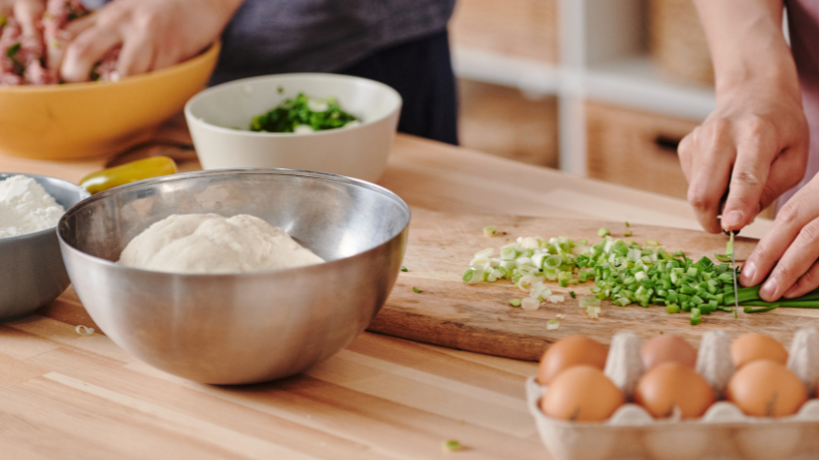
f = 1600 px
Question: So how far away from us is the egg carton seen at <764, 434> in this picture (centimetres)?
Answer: 84.6 cm

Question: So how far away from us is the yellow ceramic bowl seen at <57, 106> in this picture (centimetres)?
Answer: 123.2 cm

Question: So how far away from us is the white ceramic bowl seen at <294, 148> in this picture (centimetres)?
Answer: 116.4 cm

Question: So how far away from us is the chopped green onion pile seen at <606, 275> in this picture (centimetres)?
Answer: 103.1 cm

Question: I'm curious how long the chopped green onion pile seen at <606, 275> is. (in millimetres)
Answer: 168 mm

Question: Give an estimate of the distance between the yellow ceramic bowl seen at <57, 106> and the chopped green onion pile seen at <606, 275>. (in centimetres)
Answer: 46.9 cm

